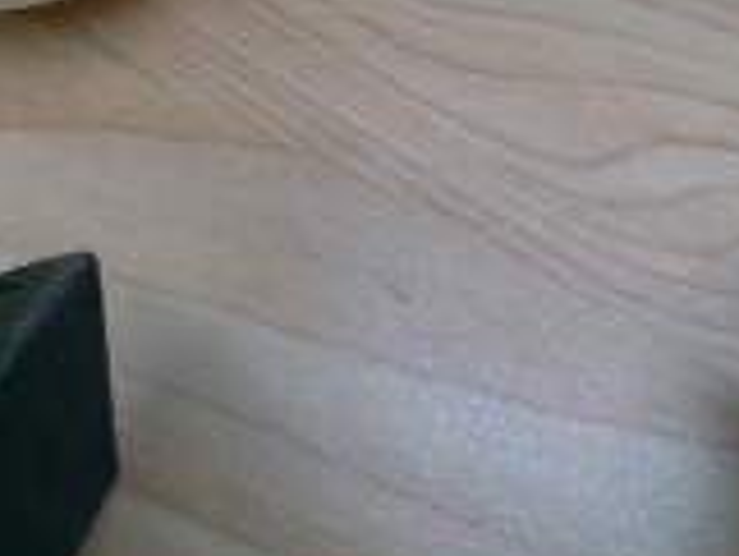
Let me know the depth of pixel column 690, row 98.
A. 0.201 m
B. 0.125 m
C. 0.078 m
B
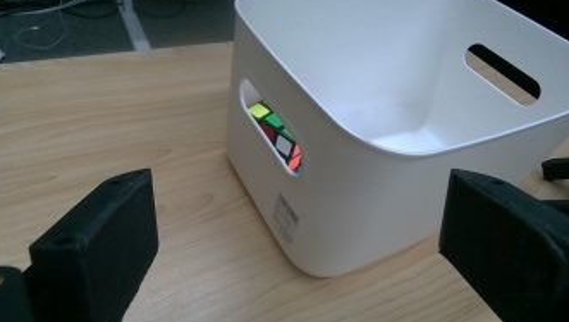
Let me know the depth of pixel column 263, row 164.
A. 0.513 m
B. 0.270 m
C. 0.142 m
B
